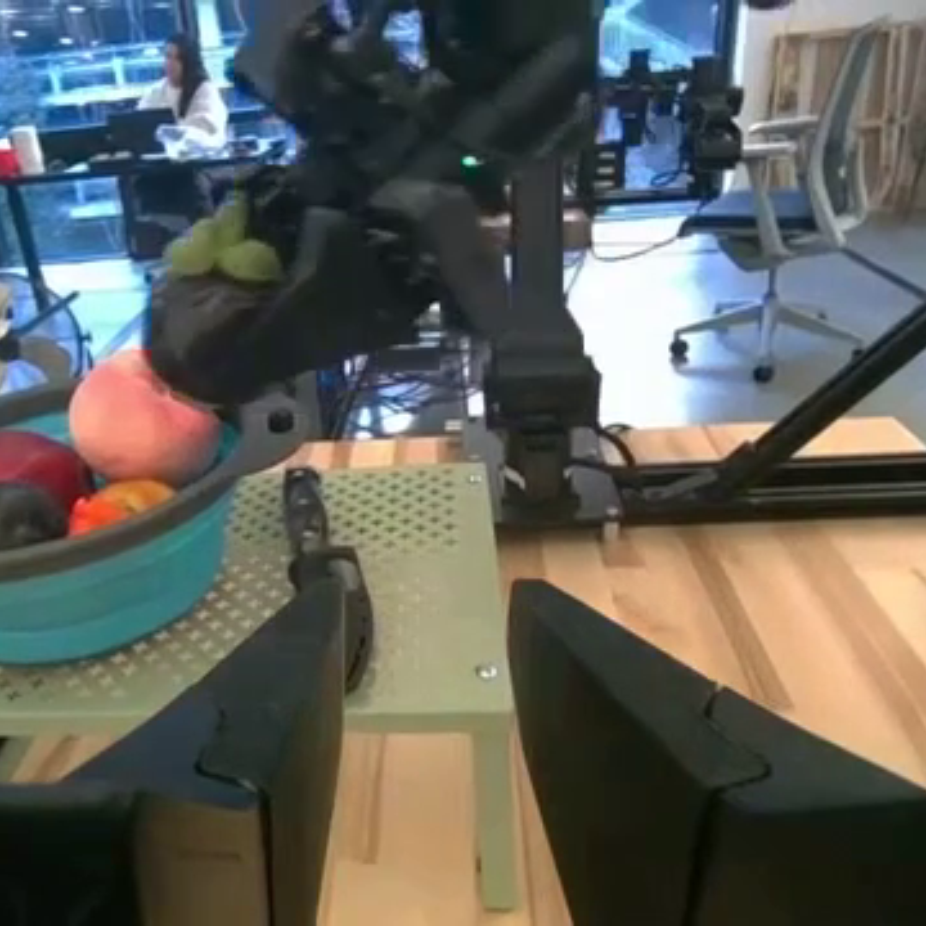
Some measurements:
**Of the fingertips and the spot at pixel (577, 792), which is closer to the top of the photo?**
the fingertips

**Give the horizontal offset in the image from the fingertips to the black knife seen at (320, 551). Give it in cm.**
3.2 to the left

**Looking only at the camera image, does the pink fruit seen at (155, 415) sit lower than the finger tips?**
no

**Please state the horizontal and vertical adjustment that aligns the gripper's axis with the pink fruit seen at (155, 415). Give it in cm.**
10.9 to the left, 5.4 down

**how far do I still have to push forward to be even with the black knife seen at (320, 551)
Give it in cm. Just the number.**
27.9

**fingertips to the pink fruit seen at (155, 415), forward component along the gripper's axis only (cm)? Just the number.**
28.3

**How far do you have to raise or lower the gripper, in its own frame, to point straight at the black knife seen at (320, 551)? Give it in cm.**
12.3 down

